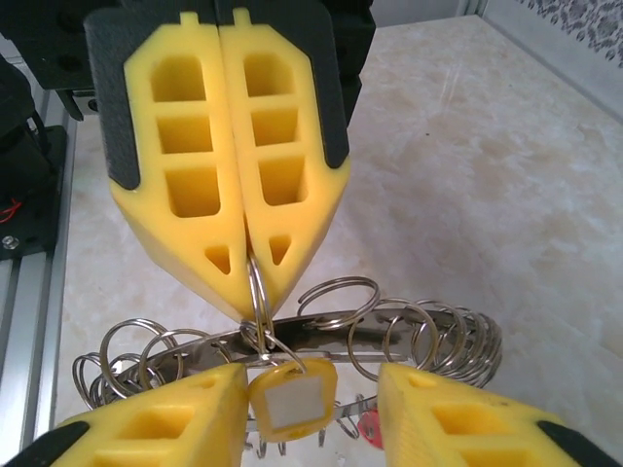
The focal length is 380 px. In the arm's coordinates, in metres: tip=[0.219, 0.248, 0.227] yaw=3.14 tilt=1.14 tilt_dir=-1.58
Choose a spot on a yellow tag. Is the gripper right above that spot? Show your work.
Yellow tag: at (292, 400)
Where the gripper would land: (313, 388)
Error right in the image ≈ -0.006 m
Error up in the image ≈ -0.002 m
Image right, in the arm's axes = (cos(yaw), sin(yaw)) = (cos(3.14), sin(3.14)) = (-1.000, 0.002)
Image up, in the arm's axes = (-sin(yaw), cos(yaw)) = (-0.002, -1.000)
Move = error right * image right + error up * image up = -0.006 * (-1.000, 0.002) + (-0.002) * (-0.002, -1.000) = (0.006, 0.002) m
Goal = tip + move = (0.219, 0.248) + (0.006, 0.002) = (0.225, 0.250) m
Distance to move = sqrt(0.006^2 + 0.002^2) = 0.006 m
Lined up (within 0.02 m)? 0.006 < 0.02, so yes
